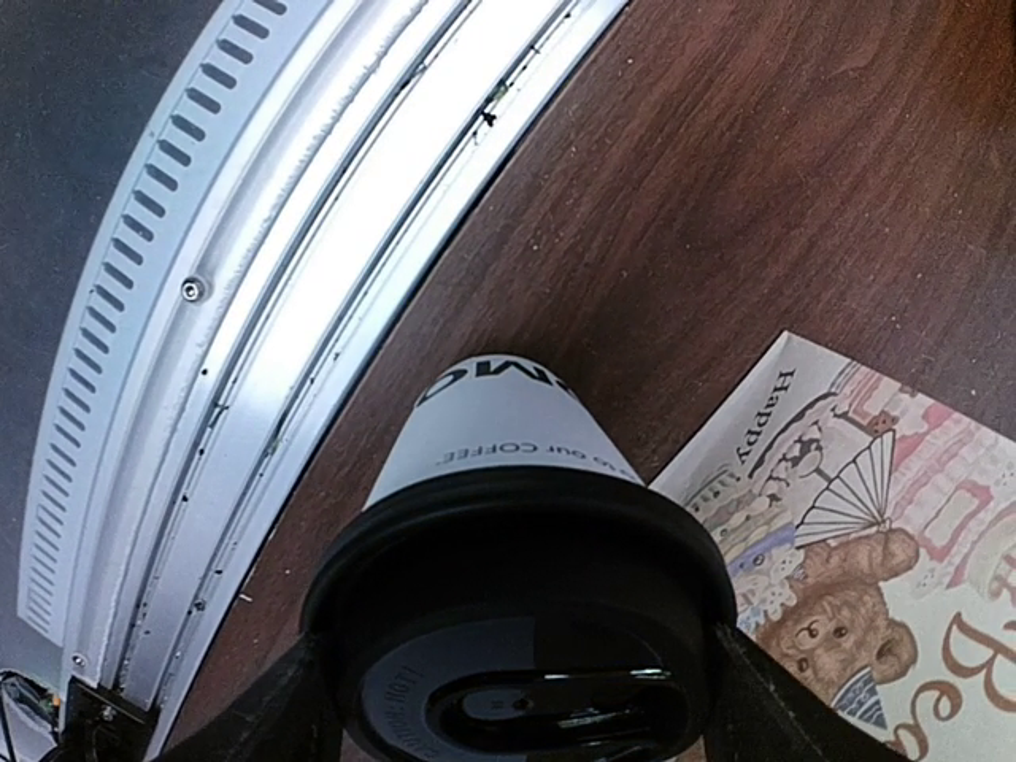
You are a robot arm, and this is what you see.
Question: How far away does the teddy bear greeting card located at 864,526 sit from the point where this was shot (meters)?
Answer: 0.129 m

